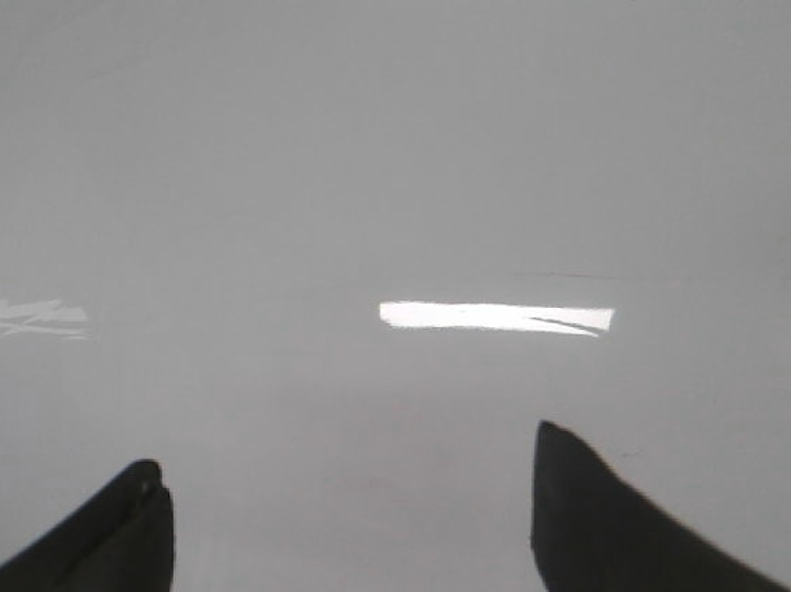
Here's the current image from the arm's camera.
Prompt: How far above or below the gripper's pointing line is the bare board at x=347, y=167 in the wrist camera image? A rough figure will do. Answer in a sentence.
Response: That's 1 cm up, gripper frame.

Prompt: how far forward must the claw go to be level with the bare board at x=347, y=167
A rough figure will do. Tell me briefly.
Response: 32 cm forward.

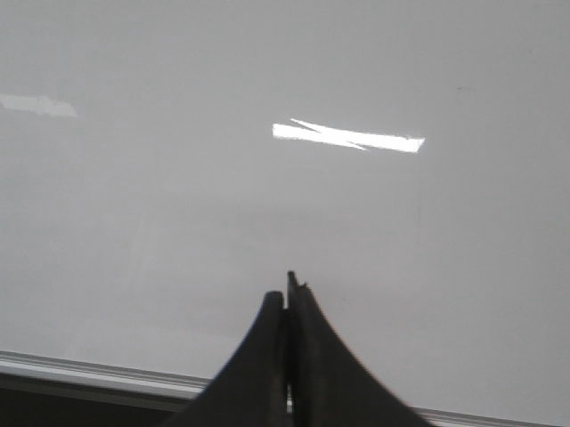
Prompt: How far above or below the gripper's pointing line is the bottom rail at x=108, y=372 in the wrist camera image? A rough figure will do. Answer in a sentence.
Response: That's 18 cm down, gripper frame.

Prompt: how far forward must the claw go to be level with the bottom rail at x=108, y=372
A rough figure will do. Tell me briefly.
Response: 19 cm forward.

